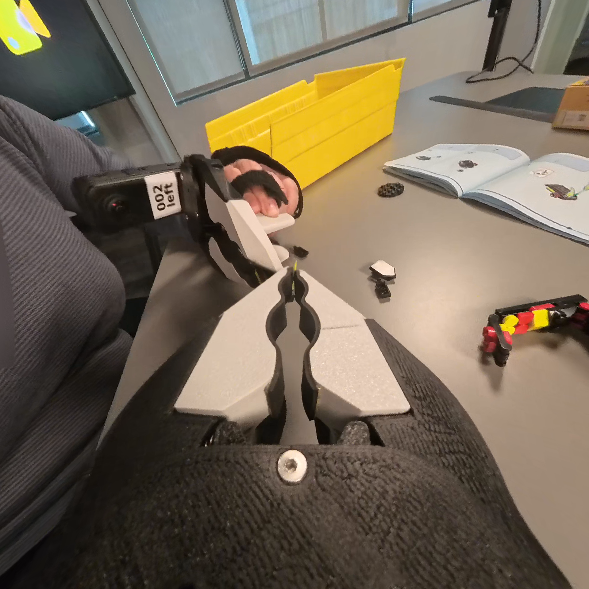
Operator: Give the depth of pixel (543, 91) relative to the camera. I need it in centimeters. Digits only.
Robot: 42.3
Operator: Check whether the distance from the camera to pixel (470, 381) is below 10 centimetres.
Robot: No
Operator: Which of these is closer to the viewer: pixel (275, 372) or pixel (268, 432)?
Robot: pixel (275, 372)
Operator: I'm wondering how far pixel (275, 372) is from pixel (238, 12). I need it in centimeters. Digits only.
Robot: 303.8
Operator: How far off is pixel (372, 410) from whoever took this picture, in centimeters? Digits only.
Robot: 6.4
